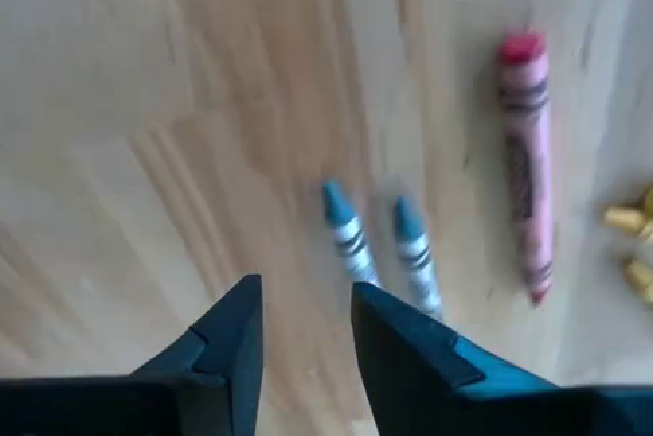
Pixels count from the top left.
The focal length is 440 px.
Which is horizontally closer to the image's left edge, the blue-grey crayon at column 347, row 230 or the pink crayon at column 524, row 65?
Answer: The blue-grey crayon
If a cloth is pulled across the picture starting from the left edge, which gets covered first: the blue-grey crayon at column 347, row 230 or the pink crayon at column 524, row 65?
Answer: The blue-grey crayon
